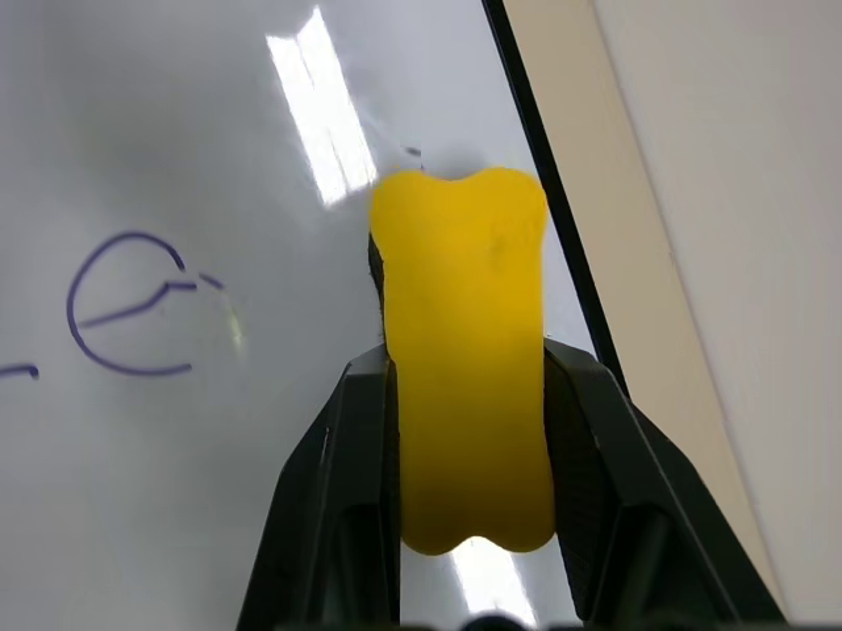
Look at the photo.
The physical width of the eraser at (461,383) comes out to 2.5 cm.
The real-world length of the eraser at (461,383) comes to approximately 6.2 cm.
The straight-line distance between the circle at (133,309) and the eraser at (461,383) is 7.3 cm.
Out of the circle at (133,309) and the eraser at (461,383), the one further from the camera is the circle.
